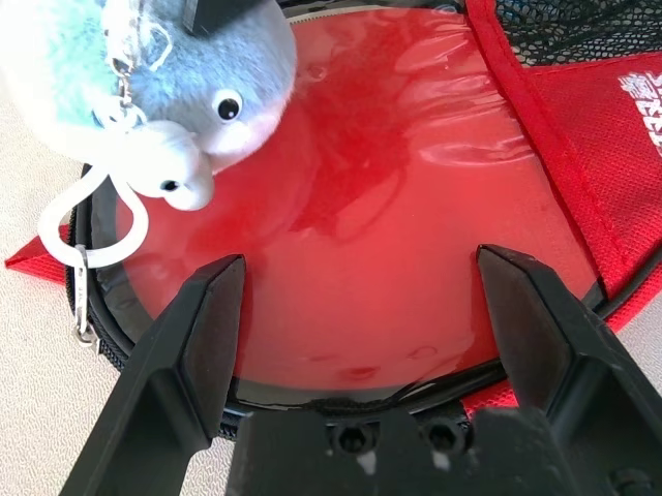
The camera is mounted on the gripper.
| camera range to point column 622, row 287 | 126 millimetres |
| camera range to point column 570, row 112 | 149 millimetres |
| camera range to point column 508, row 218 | 135 millimetres |
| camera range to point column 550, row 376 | 80 millimetres |
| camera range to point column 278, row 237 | 138 millimetres |
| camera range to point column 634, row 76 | 149 millimetres |
